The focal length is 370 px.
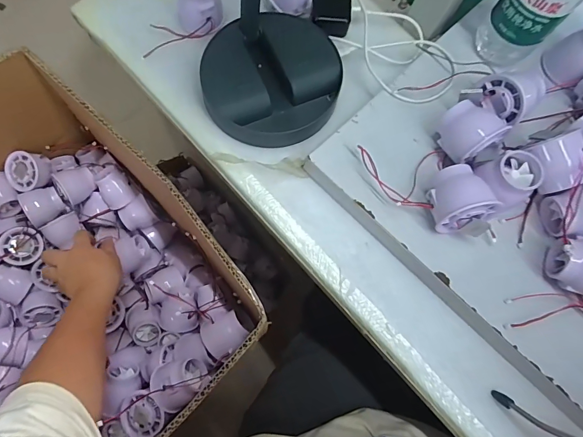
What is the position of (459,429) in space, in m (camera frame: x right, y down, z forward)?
(0.162, 0.207, 0.376)

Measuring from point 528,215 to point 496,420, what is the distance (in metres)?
0.208

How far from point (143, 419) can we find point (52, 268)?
235 millimetres

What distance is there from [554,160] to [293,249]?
0.266 metres

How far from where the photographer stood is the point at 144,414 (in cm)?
42.1

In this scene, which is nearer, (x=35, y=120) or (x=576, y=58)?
(x=576, y=58)

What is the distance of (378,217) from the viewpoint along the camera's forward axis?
1.293 feet

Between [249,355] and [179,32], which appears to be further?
[249,355]

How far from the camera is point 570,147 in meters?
0.385

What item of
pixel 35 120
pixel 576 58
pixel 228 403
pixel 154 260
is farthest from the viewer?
pixel 228 403

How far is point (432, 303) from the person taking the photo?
0.401 m

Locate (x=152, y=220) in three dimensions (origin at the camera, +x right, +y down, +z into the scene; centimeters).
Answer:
(-21.7, 0.4, 56.0)

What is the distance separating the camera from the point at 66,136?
1.825 ft

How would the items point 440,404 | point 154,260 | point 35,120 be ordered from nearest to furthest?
1. point 440,404
2. point 35,120
3. point 154,260

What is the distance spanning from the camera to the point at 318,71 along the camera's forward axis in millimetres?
441

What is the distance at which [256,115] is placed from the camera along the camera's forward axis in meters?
0.425

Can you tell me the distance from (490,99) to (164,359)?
483 millimetres

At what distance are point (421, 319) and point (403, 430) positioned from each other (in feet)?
0.496

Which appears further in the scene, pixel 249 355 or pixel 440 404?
pixel 249 355

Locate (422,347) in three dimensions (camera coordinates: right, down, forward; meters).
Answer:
(0.130, 0.131, 0.389)

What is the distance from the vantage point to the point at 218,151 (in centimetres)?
42.8

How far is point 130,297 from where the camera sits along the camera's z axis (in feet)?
1.818

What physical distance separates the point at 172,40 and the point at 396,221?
0.344 metres
